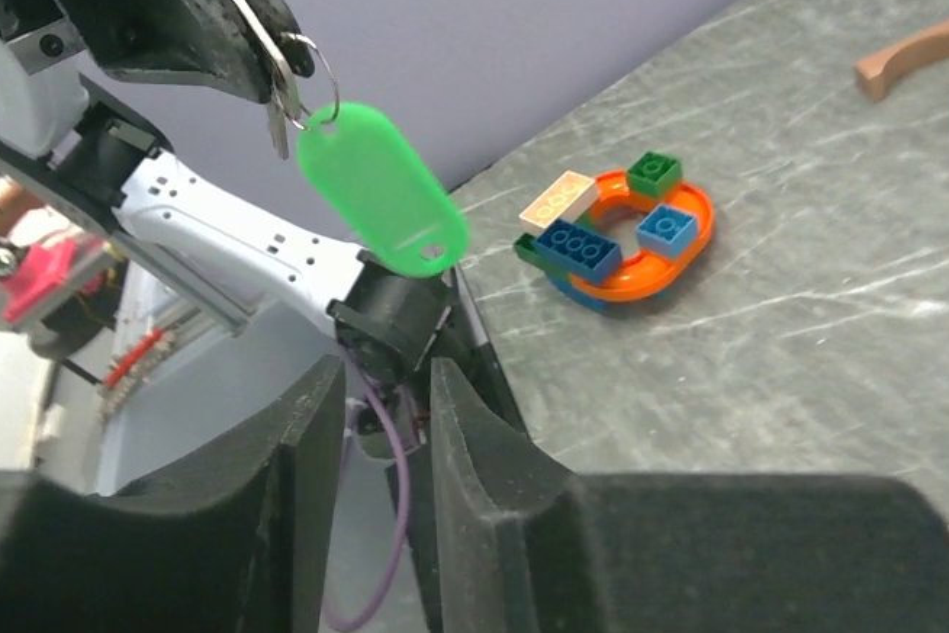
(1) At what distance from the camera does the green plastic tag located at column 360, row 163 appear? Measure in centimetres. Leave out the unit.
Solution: 12.9
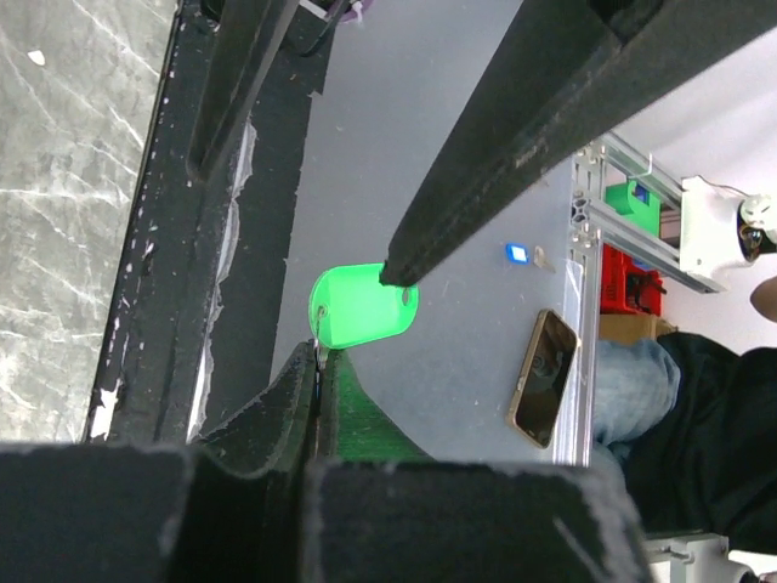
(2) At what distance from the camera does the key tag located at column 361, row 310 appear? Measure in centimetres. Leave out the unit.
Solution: 14.2
